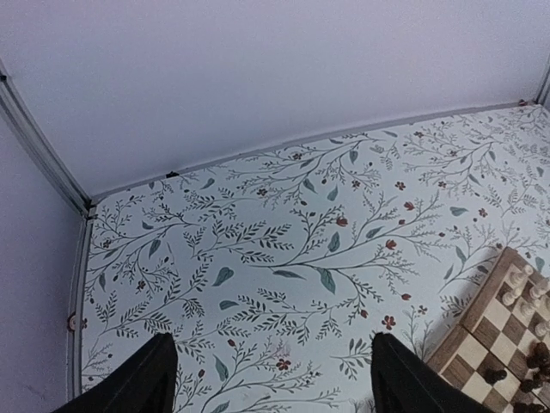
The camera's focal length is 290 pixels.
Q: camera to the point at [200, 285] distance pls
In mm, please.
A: Approximately 357 mm
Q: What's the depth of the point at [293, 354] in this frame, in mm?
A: Approximately 292 mm
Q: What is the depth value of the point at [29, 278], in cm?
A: Approximately 31.5 cm
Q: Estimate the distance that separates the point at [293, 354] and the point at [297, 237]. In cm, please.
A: Approximately 15.2 cm
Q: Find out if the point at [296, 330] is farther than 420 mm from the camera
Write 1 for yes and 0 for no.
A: 0
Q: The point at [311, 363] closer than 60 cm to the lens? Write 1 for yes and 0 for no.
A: 1
